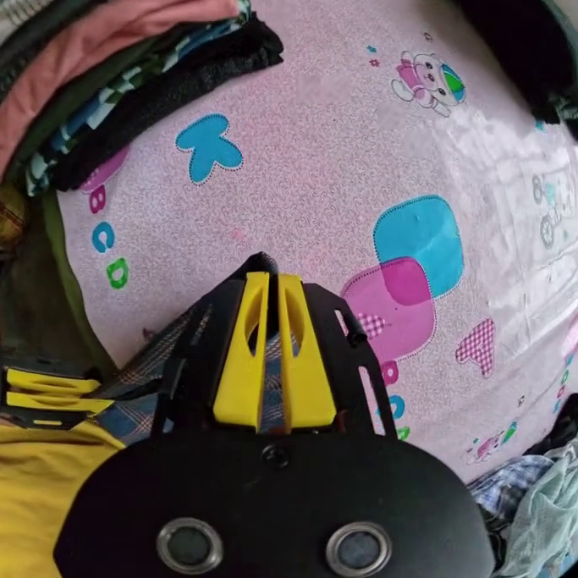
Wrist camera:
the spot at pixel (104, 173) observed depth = 26 centimeters
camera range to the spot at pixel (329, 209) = 28 centimeters
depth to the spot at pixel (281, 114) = 25 centimeters
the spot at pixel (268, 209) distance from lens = 28 centimeters
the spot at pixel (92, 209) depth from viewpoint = 27 centimeters
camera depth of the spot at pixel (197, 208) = 28 centimeters
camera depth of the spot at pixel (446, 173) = 26 centimeters
